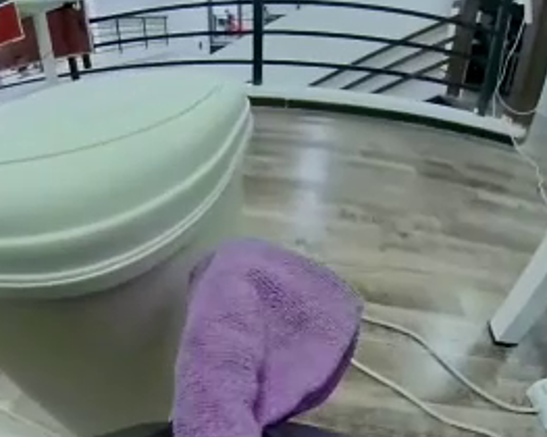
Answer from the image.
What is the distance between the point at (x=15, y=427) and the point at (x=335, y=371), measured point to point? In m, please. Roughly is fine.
Roughly 0.51 m in a straight line.

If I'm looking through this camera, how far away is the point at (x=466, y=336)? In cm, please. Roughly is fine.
54 cm, roughly.

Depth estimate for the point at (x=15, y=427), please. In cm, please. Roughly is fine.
Depth: 31 cm.

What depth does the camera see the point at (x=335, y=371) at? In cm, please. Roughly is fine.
Roughly 11 cm from the viewpoint.

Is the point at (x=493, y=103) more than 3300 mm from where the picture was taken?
no

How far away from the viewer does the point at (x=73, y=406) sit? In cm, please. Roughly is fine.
Looks like 16 cm.

